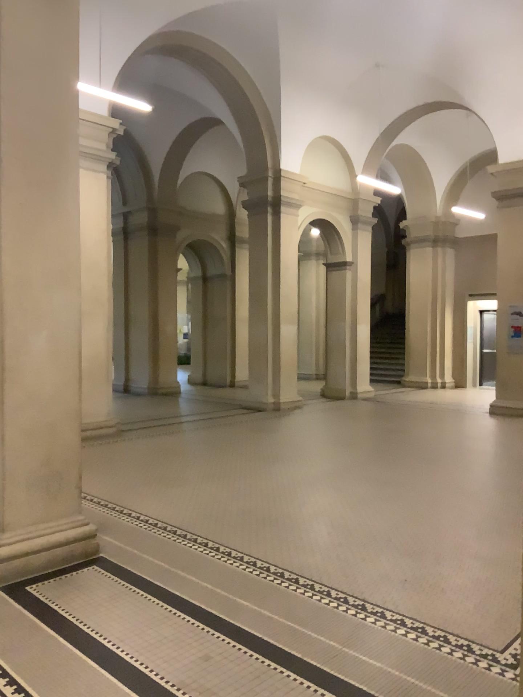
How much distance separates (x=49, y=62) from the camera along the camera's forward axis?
12.6 ft

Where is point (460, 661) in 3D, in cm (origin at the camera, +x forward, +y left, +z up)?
(273, -94, -151)

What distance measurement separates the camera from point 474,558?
398 centimetres

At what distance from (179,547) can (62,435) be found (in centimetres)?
115

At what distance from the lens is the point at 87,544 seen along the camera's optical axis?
157 inches

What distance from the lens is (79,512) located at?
4172 mm

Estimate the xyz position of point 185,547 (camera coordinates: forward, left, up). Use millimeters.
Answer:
(4164, 538, -1477)

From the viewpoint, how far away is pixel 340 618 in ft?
10.3

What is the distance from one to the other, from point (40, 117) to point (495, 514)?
456 cm

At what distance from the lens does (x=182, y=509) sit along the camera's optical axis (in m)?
4.88

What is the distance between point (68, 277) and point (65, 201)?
1.69ft

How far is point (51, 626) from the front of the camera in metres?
3.08

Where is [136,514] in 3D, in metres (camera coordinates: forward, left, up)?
(4.75, 1.01, -1.42)

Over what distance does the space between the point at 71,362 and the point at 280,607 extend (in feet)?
6.82

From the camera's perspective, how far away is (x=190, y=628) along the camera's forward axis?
303cm

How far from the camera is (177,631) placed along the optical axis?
3006 mm

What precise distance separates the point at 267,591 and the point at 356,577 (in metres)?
0.61
